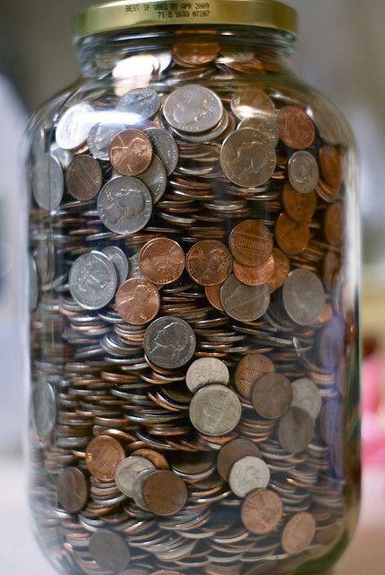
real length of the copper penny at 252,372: 1.8 cm
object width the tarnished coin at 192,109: 2.4 cm
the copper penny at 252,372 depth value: 54.7 cm
